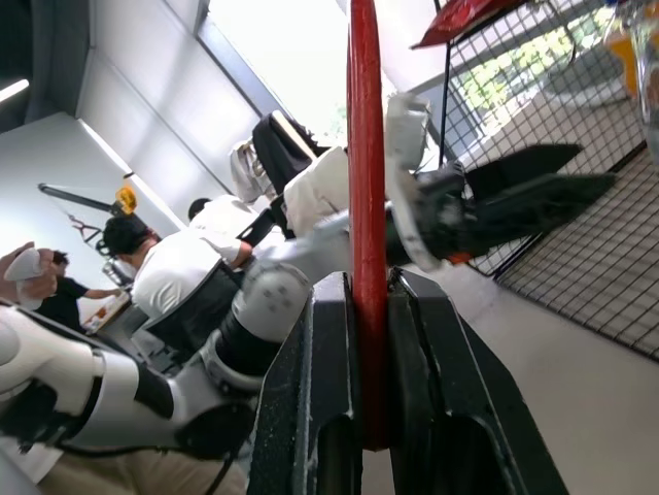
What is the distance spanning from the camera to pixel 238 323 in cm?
33.3

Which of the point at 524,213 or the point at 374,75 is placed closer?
the point at 374,75

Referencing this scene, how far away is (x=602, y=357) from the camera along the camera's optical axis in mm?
262

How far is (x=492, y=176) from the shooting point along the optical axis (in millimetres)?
260

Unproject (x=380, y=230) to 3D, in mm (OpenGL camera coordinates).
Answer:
(10, 3, -78)

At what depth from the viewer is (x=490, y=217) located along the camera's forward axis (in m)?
0.23

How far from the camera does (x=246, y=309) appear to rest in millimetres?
325

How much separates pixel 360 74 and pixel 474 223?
174mm

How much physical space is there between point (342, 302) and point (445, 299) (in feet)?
0.07

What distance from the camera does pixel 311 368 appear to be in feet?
0.20

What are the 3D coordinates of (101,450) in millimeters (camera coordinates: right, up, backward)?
(-163, -147, -287)

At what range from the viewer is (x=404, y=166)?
0.878 feet

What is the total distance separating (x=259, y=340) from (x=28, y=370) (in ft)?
0.51

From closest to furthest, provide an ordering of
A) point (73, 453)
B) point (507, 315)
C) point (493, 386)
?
1. point (493, 386)
2. point (73, 453)
3. point (507, 315)

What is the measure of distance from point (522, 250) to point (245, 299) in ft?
0.87

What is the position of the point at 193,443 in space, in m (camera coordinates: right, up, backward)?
(-0.112, -0.163, -0.331)

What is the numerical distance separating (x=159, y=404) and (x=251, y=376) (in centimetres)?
7.6

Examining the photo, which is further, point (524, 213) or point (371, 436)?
point (524, 213)

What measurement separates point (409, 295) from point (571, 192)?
160 millimetres

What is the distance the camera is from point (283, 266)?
0.31 metres

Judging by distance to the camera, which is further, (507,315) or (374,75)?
(507,315)

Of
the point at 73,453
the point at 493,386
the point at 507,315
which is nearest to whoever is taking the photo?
the point at 493,386

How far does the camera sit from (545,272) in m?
0.35
